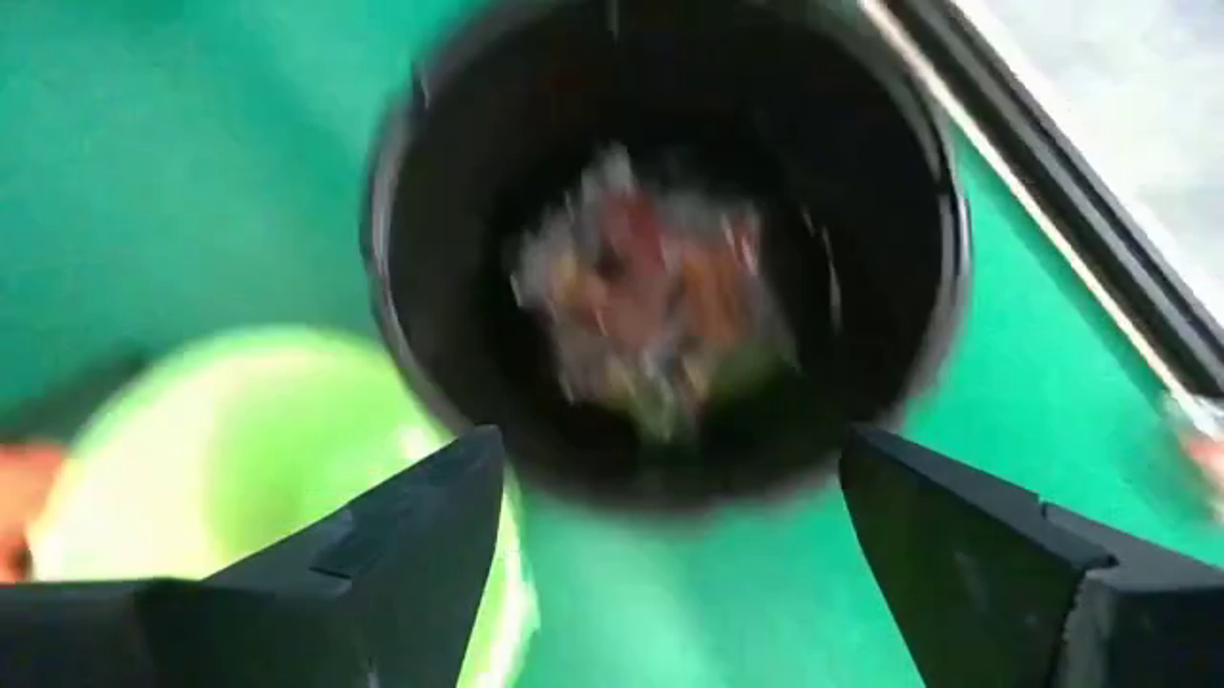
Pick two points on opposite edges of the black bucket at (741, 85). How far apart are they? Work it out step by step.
Physical size ≈ 17.4 cm
Opposite edges: (366, 254), (968, 254)
Apparent size = 968 - 366 = 602 px
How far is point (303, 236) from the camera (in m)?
0.320
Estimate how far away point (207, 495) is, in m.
0.243
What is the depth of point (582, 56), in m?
0.225
